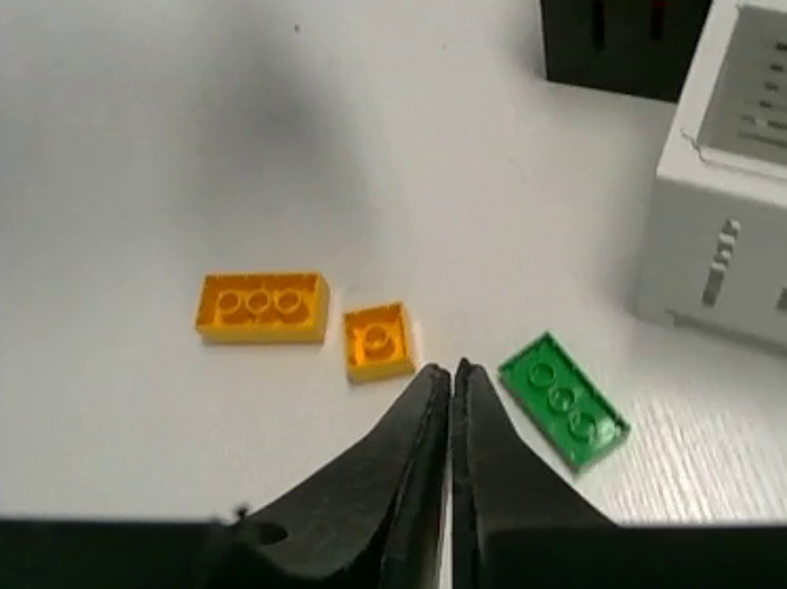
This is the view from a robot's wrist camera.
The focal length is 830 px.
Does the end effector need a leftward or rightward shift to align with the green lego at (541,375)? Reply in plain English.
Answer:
From the hand's current position, the green lego at (541,375) is to the right.
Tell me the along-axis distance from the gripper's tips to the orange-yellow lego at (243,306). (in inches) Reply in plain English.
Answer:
Ignoring sideways offset, the orange-yellow lego at (243,306) is ahead of the fingertips along the gripper's axis by 7.2 in.
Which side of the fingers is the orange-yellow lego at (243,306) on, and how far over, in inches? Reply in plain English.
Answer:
Measured sideways from the fingers, the position of the orange-yellow lego at (243,306) is 4.8 in left.
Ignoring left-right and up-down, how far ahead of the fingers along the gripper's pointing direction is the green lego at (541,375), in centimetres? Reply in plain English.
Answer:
Projected onto the approach axis, the distance from the fingertips to the green lego at (541,375) comes to 14.4 cm.
